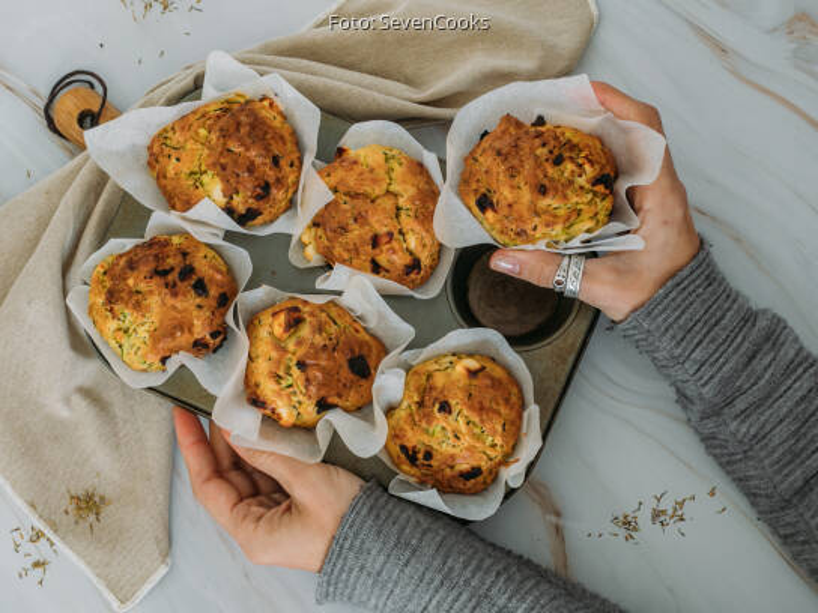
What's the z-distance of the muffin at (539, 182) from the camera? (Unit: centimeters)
45.5
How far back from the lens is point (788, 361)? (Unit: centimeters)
49.8
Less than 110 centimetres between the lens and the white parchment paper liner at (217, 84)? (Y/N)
Y
